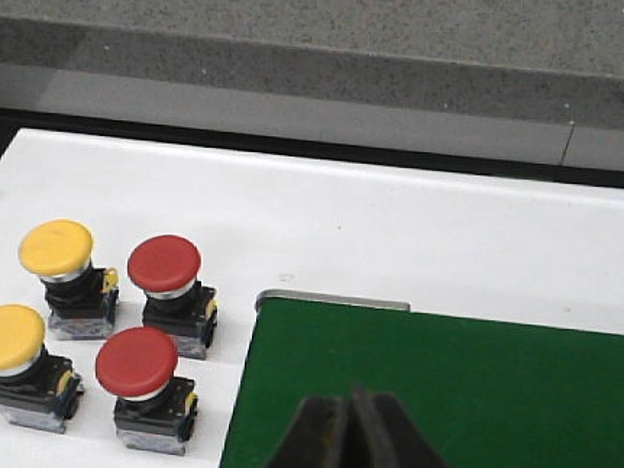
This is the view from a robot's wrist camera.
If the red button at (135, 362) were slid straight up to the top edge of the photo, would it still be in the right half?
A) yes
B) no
B) no
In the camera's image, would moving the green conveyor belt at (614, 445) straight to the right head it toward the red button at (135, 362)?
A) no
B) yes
A) no
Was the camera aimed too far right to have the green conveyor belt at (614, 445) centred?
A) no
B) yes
A) no
